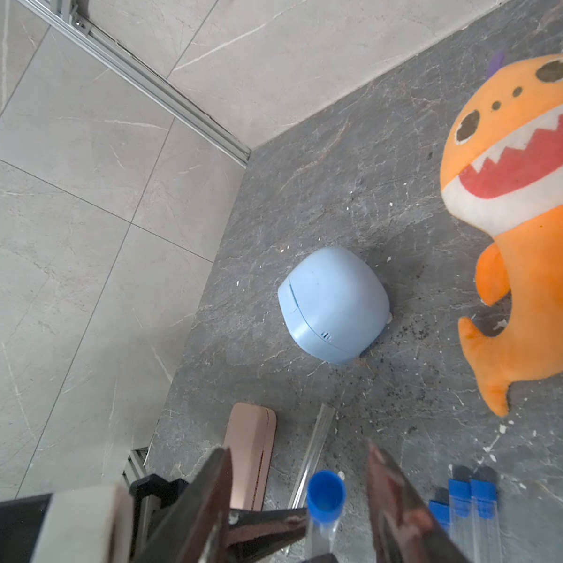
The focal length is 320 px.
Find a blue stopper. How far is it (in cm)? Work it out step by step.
Pixel: (326, 491)
Opposite edges: (307, 496), (346, 496)
Apparent size = 346 - 307 = 39 px
Real size ≈ 1.6 cm
Distance = focal length * real size / apparent size = 320 * 1.6 / 39 = 13.1 cm
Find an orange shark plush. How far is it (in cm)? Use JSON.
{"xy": [551, 127], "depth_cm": 18.8}
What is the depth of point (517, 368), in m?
0.21
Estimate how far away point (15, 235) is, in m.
0.57
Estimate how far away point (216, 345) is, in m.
0.59
